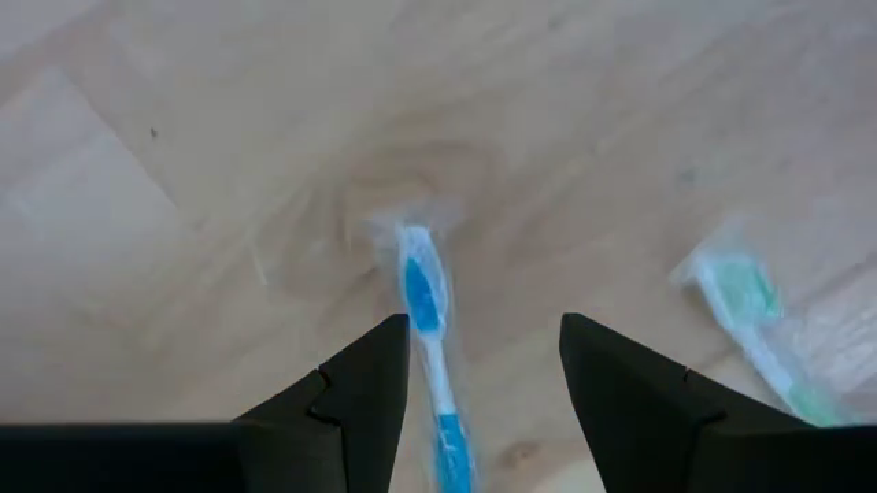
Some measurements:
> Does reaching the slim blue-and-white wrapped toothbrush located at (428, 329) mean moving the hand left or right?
Relative to my fingers, the slim blue-and-white wrapped toothbrush located at (428, 329) is on my left.
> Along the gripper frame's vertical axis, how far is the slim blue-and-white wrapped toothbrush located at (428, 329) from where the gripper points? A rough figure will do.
For the arm to point straight at the slim blue-and-white wrapped toothbrush located at (428, 329), its up/down shift in the end effector's frame is 2 centimetres down.
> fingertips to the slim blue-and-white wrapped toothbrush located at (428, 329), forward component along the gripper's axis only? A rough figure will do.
The approach depth from the fingertips to the slim blue-and-white wrapped toothbrush located at (428, 329) is about 4 centimetres.
